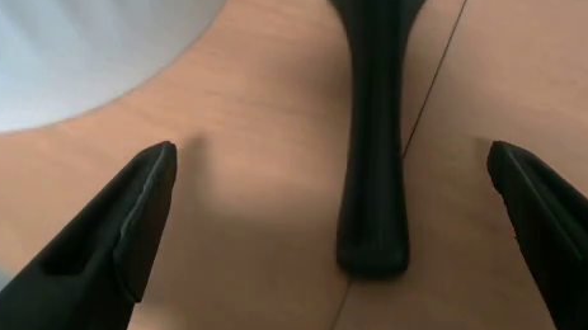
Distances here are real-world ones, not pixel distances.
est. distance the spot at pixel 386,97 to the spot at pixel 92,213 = 0.104 metres.
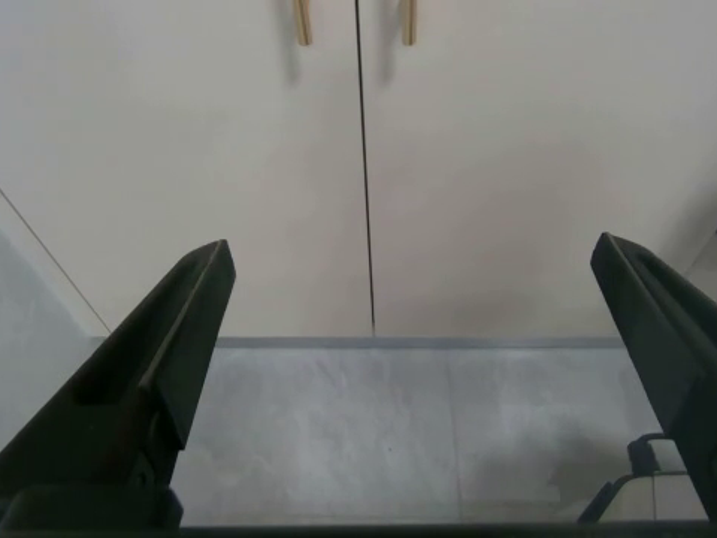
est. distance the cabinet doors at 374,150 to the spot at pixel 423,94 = 0.069 metres.
